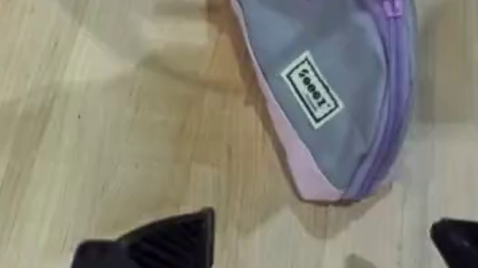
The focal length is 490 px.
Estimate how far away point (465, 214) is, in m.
0.321
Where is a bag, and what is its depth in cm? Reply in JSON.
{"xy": [331, 26], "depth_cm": 26.7}
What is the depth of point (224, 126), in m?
0.322
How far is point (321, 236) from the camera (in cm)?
30.5
